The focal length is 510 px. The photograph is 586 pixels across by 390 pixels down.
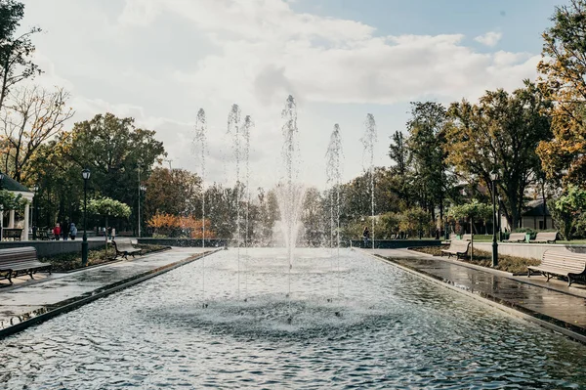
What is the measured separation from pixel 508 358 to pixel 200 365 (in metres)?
4.30

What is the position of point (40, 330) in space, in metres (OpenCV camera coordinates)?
(-4.45, 2.39, 9.04)

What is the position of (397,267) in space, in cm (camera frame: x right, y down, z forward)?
(456, 317, 2247)

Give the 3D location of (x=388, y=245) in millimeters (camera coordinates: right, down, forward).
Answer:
(7402, 3948, 39844)

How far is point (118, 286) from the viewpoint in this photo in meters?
14.5

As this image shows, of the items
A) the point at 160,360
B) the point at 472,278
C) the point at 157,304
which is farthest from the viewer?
the point at 472,278

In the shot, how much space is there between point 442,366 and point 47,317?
7524 millimetres

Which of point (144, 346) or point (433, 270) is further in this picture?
point (433, 270)

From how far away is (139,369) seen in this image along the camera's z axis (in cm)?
664

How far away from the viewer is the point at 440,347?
788 centimetres

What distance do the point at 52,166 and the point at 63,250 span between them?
47627 millimetres

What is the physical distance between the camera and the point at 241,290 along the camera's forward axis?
14.4 m

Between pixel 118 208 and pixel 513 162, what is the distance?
108 feet

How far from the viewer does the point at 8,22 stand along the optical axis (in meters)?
32.0

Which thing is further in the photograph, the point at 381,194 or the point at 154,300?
the point at 381,194

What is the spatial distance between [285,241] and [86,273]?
95.6 ft

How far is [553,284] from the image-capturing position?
15312 millimetres

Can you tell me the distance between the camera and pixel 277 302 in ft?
39.7

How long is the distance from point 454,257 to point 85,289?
20.3m

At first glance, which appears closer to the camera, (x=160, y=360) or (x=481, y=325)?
(x=160, y=360)

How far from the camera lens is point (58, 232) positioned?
45.3m

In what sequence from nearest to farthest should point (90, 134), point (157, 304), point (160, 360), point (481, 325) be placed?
1. point (160, 360)
2. point (481, 325)
3. point (157, 304)
4. point (90, 134)

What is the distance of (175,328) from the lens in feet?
30.2
